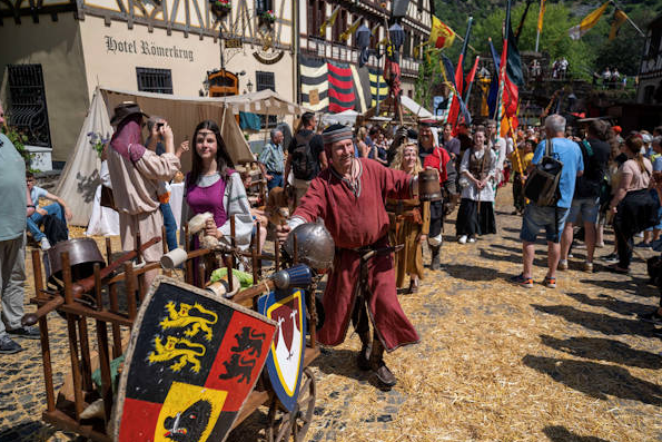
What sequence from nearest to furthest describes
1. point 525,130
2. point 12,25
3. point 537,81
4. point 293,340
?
point 293,340, point 12,25, point 525,130, point 537,81

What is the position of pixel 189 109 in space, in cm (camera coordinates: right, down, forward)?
(-338, -267, 1039)

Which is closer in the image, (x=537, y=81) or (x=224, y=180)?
(x=224, y=180)

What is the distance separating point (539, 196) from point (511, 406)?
278 centimetres

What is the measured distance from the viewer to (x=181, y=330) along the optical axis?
63.7 inches

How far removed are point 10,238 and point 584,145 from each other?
6680 mm

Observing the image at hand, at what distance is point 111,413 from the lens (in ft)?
5.50

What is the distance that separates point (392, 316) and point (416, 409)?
69 centimetres

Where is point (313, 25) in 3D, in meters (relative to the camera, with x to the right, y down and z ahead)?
(-0.77, -8.53, 18.82)

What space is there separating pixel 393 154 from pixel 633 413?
372 cm

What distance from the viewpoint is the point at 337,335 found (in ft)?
10.6

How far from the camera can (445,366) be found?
378 centimetres

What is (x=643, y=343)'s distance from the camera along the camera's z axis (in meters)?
4.22

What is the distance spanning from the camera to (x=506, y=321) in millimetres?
4678

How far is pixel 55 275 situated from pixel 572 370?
3.94 meters

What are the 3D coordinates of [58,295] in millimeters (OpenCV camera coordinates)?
(-1195, 327, 1910)

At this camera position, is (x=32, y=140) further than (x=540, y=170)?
Yes

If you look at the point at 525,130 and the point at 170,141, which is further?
the point at 525,130

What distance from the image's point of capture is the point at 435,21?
14.5 meters

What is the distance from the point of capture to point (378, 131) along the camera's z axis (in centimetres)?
1188

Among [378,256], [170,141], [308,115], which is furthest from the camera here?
[308,115]

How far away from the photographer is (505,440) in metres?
2.88

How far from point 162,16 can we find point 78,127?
13.0 ft
